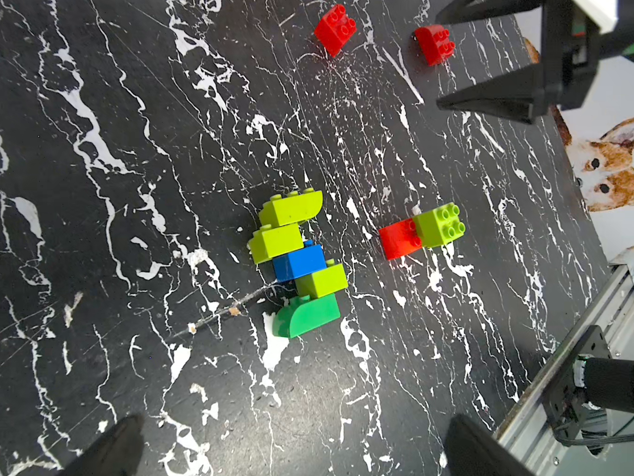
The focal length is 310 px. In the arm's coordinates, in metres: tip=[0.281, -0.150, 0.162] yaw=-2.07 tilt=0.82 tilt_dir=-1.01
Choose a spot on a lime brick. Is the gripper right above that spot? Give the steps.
Lime brick: at (295, 208)
Spot straight below the gripper: (199, 375)
Offset right in the image ≈ 0.059 m
Offset up in the image ≈ 0.116 m
Image right, in the arm's axes = (cos(yaw), sin(yaw)) = (cos(-2.07), sin(-2.07)) = (-0.479, -0.878)
Image up, in the arm's axes = (-sin(yaw), cos(yaw)) = (0.878, -0.479)
Move = offset right * image right + offset up * image up = 0.059 * (-0.479, -0.878) + 0.116 * (0.878, -0.479) = (0.074, -0.107) m
Goal = tip + move = (0.281, -0.150) + (0.074, -0.107) = (0.355, -0.257) m
Length of the move = sqrt(0.074^2 + (-0.107)^2) = 0.130 m
Lined up (within 0.02 m)? 0.130 >= 0.02, so no
